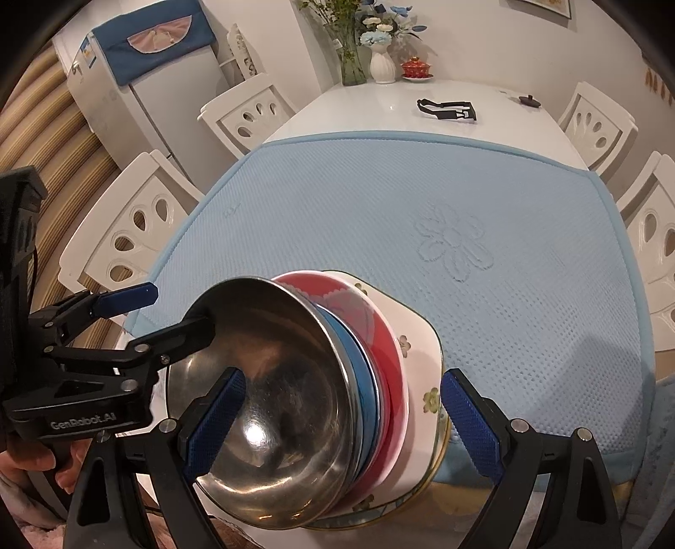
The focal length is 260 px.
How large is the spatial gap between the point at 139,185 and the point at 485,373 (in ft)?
2.222

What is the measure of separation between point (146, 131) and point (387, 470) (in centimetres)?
119.2

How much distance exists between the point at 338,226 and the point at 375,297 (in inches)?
6.06

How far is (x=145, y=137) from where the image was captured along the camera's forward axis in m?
0.650

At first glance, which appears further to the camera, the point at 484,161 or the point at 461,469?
the point at 484,161

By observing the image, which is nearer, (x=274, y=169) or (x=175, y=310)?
(x=175, y=310)

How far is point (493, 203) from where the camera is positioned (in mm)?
281

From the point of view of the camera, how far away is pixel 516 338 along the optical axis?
7.82 inches

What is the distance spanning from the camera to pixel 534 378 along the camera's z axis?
0.175 meters

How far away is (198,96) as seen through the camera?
2.490 ft

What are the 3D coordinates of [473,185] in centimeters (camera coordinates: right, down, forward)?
(18.7, -15.8, 30.6)

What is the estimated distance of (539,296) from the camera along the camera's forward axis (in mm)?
209

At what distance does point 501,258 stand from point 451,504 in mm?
245

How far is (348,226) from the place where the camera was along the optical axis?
12.24 inches

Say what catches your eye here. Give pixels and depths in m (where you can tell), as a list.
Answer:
- steel bowl (270,422)
- blue mat (401,220): 0.298 m

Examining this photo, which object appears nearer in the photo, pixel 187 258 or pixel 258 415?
pixel 258 415

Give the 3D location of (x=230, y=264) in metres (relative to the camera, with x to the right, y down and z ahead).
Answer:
(-0.147, -0.045, 0.328)

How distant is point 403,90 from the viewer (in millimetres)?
611
